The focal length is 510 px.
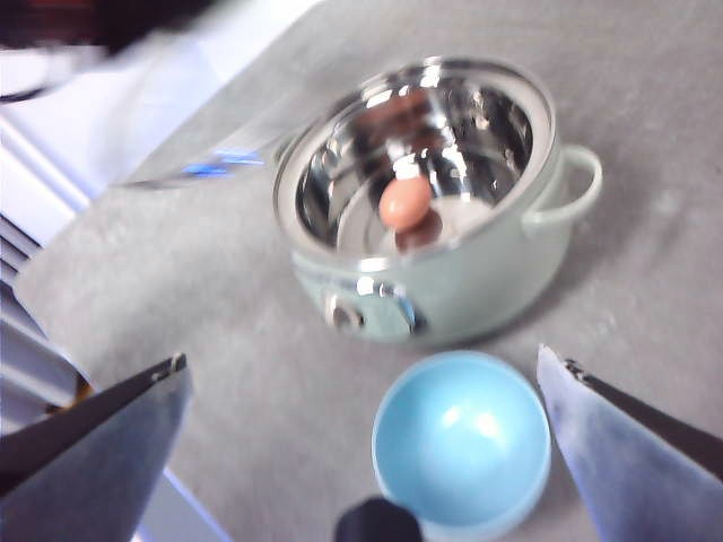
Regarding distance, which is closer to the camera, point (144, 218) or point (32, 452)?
point (32, 452)

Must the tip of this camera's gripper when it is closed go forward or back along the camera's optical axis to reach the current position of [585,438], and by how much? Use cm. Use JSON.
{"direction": "back", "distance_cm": 2.3}

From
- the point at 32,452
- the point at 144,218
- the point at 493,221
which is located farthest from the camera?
the point at 144,218

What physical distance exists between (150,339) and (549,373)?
1.810 ft

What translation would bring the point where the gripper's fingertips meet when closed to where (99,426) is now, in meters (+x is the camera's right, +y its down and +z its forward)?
(-0.047, 0.002, -0.044)

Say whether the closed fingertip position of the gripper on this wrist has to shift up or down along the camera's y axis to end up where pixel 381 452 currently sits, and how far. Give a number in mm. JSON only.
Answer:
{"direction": "down", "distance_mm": 104}

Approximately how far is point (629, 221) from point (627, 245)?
27mm

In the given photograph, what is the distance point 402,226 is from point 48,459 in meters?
0.40

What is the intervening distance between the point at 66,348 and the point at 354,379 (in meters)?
0.40

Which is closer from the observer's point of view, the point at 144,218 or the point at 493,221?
the point at 493,221

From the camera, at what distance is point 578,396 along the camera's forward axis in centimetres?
11.3

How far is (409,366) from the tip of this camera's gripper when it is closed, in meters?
0.32

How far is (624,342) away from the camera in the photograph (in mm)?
395

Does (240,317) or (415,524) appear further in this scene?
(240,317)

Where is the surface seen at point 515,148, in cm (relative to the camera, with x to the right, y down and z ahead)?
(12.4, -10.3, 43.6)

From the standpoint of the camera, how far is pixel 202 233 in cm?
67.8

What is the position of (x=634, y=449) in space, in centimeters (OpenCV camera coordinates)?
(4.9, 3.4, 9.6)

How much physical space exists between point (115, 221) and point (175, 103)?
0.87 m

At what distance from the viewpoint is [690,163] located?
0.47 metres

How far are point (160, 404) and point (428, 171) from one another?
425 millimetres

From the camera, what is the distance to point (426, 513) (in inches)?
13.53

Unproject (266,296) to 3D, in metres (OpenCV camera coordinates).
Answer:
(-0.116, 0.030, 0.566)

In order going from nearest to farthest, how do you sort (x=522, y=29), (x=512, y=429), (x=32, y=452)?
(x=32, y=452) < (x=512, y=429) < (x=522, y=29)

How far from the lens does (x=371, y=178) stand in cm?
49.6

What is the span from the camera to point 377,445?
1.192ft

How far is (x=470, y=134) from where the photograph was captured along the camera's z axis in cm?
46.6

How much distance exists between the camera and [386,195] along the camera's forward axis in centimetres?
46.3
